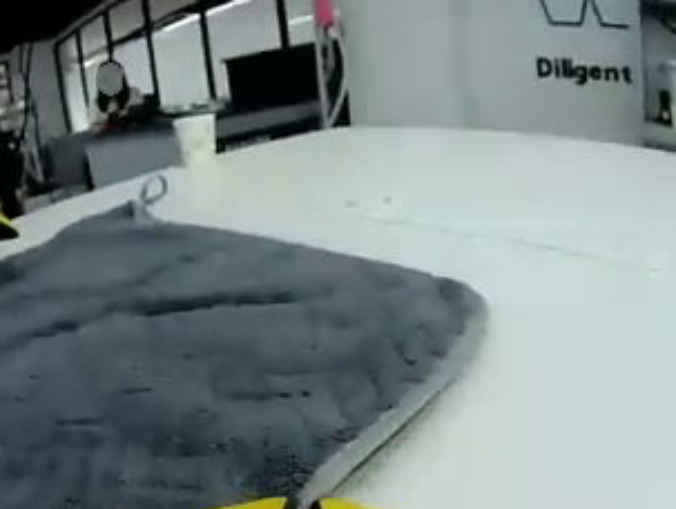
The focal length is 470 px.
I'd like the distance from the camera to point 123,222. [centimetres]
40 cm
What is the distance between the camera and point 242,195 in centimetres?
51 cm
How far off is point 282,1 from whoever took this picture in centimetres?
363 cm
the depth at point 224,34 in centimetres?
413 cm
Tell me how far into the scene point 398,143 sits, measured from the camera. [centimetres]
80 cm
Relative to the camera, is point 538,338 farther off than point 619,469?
Yes
